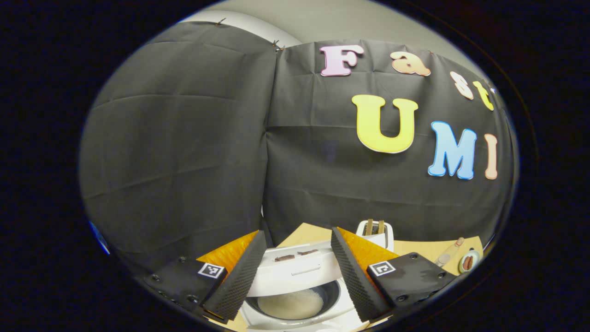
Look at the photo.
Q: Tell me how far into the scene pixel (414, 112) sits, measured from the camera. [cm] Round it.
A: 48 cm
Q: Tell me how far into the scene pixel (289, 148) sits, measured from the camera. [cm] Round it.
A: 84 cm
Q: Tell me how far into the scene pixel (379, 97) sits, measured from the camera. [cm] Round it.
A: 56 cm
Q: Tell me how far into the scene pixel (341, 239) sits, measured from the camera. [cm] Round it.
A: 12 cm
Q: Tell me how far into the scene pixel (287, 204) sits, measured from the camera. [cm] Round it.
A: 90 cm
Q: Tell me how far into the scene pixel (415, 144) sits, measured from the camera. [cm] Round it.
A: 51 cm
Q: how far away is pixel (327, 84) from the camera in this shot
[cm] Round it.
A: 69 cm
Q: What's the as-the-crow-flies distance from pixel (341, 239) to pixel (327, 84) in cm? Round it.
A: 84 cm
